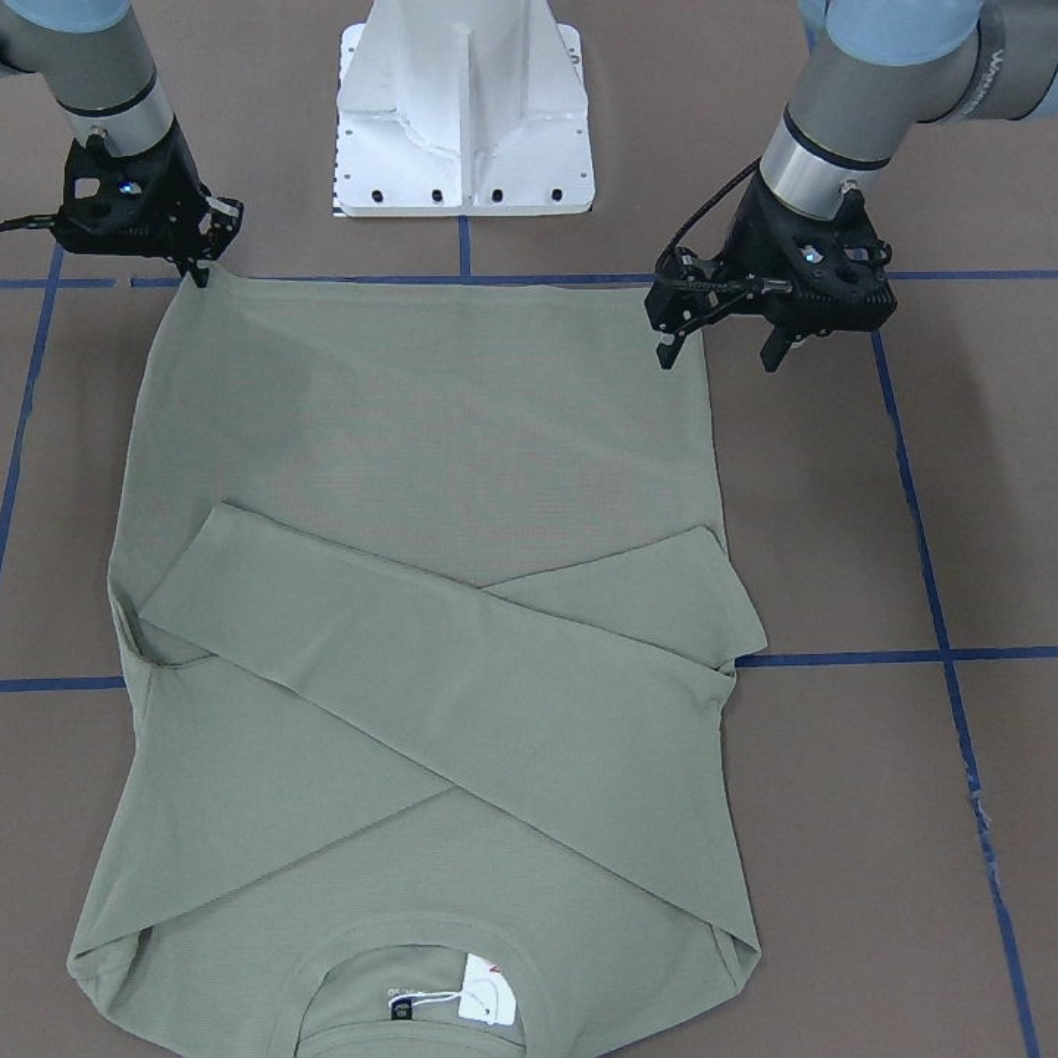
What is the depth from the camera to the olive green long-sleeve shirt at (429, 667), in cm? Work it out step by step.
True size ≈ 51.0 cm
Opposite edges: (113, 667), (745, 667)
Size in pixels = 745 − 113 = 632 px
Focal length ≈ 1010 px
Depth = focal length × true size ÷ size in pixels = 1010 × 51.0 ÷ 632 = 81.5 cm
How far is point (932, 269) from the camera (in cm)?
103.3
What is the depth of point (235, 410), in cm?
92.6
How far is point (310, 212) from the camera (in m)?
1.023
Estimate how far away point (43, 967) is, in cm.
72.9
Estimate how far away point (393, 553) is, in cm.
87.6
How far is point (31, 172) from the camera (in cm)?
102.7
